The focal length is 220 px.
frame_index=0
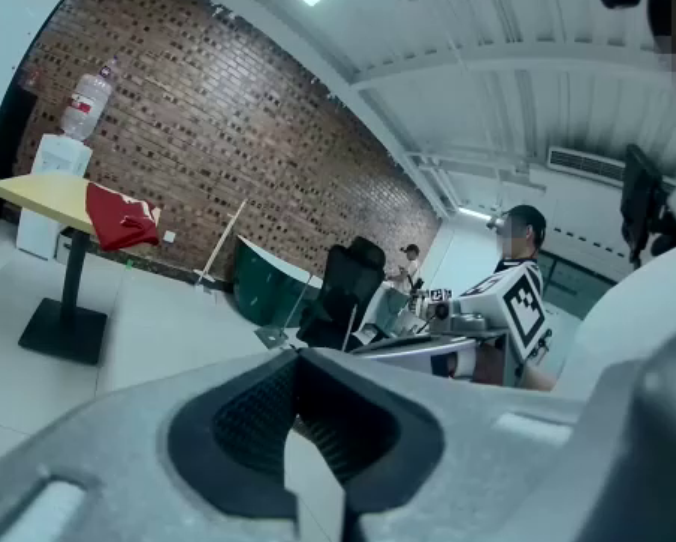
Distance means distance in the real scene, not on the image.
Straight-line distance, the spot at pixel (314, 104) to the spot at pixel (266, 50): 72 centimetres.
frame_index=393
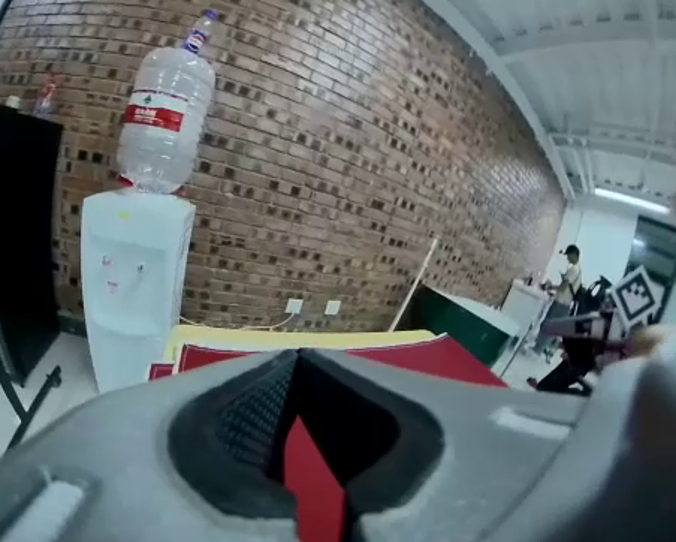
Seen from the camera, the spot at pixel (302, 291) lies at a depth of 124 centimetres.
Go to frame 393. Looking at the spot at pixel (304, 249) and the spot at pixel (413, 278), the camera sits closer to the spot at pixel (304, 249).
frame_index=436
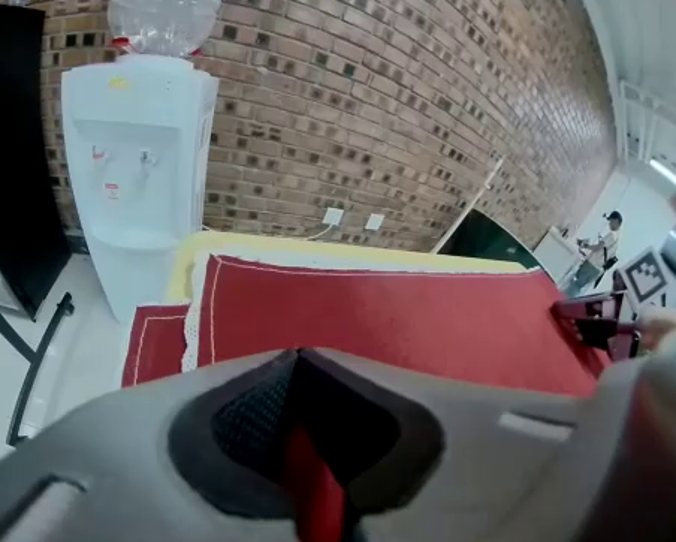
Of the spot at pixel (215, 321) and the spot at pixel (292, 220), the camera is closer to the spot at pixel (215, 321).
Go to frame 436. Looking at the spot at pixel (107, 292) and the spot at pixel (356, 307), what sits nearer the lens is the spot at pixel (356, 307).
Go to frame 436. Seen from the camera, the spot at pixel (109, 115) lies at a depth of 22 centimetres.
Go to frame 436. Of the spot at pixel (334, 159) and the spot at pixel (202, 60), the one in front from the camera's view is the spot at pixel (202, 60).
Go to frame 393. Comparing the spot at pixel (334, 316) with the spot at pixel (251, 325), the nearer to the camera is the spot at pixel (251, 325).
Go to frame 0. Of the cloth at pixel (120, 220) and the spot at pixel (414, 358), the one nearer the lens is the spot at pixel (414, 358).
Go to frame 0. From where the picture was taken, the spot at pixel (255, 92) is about 154 centimetres away.
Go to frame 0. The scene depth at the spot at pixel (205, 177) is 163 centimetres.
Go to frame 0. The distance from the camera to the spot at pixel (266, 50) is 141 centimetres.
